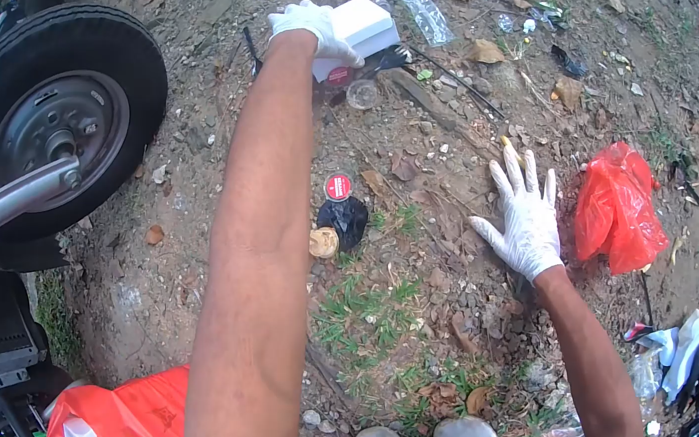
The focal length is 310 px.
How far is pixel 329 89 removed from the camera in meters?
0.48

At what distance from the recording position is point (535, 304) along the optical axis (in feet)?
1.41

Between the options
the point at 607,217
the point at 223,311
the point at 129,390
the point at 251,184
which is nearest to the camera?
the point at 223,311

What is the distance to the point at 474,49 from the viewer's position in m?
0.43

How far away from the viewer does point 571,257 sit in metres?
0.41

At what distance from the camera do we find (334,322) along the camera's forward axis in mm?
498

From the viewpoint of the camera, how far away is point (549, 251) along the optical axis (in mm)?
385

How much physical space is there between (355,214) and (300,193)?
9.96 inches

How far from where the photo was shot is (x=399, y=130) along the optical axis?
47.3 cm

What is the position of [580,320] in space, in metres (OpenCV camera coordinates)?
(0.295, 0.117, 0.289)

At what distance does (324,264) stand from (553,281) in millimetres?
362

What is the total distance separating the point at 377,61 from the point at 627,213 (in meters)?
0.46

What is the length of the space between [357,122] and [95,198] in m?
0.65

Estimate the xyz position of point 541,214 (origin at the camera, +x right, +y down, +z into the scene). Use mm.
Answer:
(292, -15, 399)

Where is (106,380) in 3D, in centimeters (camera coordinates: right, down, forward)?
(-98.3, 60.7, 79.6)

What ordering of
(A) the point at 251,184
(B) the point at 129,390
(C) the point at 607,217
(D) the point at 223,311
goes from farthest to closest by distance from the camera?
(B) the point at 129,390
(C) the point at 607,217
(A) the point at 251,184
(D) the point at 223,311

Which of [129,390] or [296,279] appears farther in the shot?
[129,390]

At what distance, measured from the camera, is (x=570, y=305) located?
314mm

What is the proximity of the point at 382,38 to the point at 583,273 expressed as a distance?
50.4cm

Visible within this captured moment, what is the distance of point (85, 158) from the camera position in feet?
1.43

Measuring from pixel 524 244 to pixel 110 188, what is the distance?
0.88m

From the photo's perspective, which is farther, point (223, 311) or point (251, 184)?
point (251, 184)
